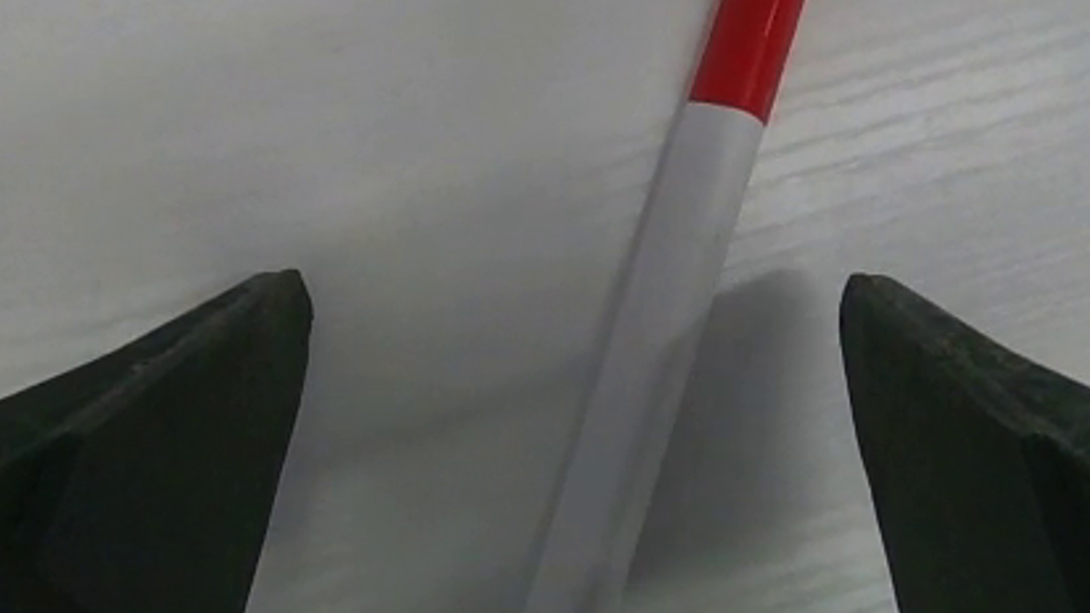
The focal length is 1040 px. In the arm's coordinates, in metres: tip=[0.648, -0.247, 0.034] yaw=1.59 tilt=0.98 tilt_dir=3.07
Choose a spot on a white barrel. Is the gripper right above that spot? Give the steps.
White barrel: pixel (674, 273)
Going straight down, the gripper lands at: (570, 290)
Error right in the image ≈ 0.015 m
Error up in the image ≈ 0.002 m
Image right, in the arm's axes = (cos(yaw), sin(yaw)) = (cos(1.59), sin(1.59)) = (-0.019, 1.000)
Image up, in the arm's axes = (-sin(yaw), cos(yaw)) = (-1.000, -0.019)
Move = error right × image right + error up × image up = 0.015 × (-0.019, 1.000) + 0.002 × (-1.000, -0.019) = (-0.002, 0.015) m
New position = tip + move = (0.648, -0.247) + (-0.002, 0.015) = (0.646, -0.232) m
Distance to move = √((-0.002)² + 0.015²) = 0.015 m
Lined up (within 0.02 m)? 0.015 < 0.02, so yes
